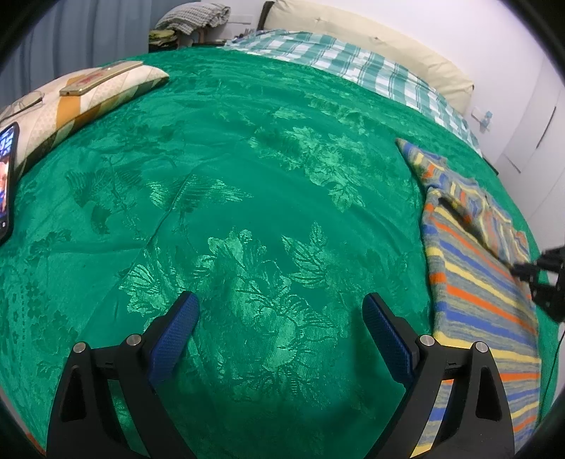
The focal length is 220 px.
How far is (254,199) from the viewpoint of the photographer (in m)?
0.147

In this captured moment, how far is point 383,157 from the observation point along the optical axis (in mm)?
247

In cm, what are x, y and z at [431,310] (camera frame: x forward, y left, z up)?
(12.5, -11.3, -5.7)

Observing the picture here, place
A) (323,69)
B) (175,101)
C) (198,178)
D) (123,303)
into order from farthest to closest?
(323,69) → (175,101) → (198,178) → (123,303)

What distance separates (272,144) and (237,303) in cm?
15.2

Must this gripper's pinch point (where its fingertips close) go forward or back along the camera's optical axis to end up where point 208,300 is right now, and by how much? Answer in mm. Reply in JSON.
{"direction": "back", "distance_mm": 30}

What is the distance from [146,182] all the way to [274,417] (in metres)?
0.168

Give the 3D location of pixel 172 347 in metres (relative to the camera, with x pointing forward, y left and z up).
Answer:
(0.072, 0.043, -0.046)

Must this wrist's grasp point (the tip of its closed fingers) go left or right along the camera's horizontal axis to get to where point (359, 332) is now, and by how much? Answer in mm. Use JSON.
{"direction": "right", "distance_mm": 46}

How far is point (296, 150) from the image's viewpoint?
0.199 meters

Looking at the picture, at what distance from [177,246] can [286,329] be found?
7.4cm

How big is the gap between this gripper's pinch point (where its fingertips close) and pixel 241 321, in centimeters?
3.7

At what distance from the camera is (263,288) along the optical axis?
0.112m

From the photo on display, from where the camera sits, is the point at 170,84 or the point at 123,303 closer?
the point at 123,303

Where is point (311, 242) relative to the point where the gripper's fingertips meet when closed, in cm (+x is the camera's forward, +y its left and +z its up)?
(0.7, -2.1, 2.9)

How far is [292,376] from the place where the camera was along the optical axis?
0.088 m

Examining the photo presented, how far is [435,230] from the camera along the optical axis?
0.169m

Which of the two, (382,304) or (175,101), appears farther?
(175,101)

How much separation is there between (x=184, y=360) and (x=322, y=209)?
131 millimetres

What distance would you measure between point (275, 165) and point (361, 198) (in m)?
0.079

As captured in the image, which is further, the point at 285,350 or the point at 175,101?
the point at 175,101

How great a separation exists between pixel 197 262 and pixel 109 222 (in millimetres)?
70

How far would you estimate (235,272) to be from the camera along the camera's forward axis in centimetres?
11.3

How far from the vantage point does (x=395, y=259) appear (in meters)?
0.146

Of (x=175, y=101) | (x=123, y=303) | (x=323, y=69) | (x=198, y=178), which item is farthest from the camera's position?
(x=323, y=69)

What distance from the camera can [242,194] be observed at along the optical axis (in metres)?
0.148

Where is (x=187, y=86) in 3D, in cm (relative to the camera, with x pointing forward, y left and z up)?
(27.7, 15.1, 24.4)
